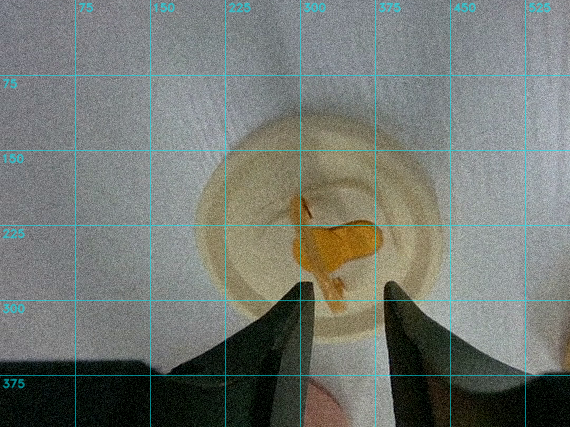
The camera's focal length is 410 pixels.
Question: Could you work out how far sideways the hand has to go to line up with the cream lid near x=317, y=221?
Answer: left: 1.3 cm

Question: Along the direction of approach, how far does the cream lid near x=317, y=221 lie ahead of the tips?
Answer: approx. 4.4 cm

